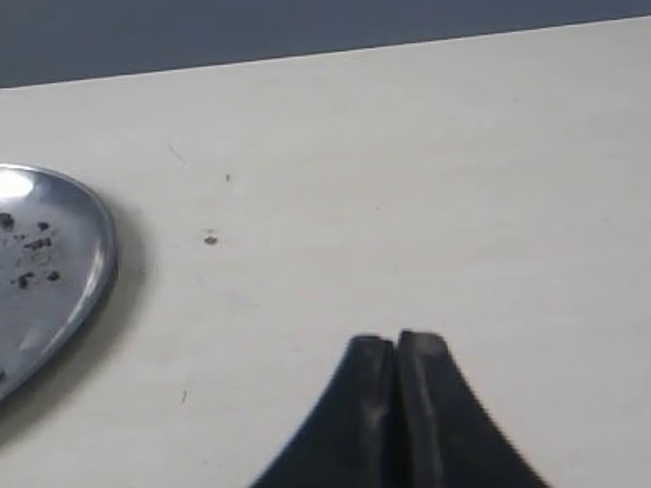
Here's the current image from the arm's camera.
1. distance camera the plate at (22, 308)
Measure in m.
0.434 m.
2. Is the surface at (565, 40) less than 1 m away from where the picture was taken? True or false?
True.
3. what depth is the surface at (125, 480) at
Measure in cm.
34.2 cm.
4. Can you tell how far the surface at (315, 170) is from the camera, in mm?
506 mm.
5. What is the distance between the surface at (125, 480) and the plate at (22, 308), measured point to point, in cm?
13.2 cm.
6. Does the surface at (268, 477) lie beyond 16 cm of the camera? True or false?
False.
